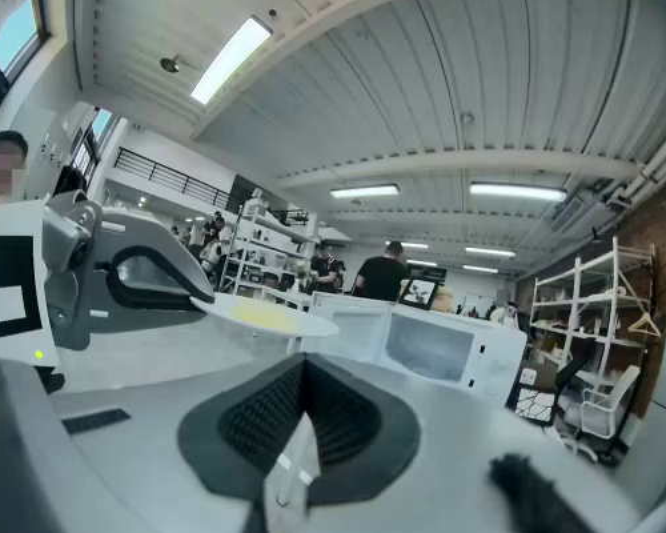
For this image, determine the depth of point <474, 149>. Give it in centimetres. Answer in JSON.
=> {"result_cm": 189.0}
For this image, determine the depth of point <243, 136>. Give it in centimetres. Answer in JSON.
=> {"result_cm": 244.5}
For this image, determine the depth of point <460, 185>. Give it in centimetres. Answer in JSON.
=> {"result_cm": 266.3}
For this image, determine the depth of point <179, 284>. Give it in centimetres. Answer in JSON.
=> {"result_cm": 14.7}
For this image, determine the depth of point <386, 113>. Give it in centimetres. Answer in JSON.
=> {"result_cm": 175.6}
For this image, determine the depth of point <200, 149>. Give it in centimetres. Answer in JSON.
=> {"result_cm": 252.3}
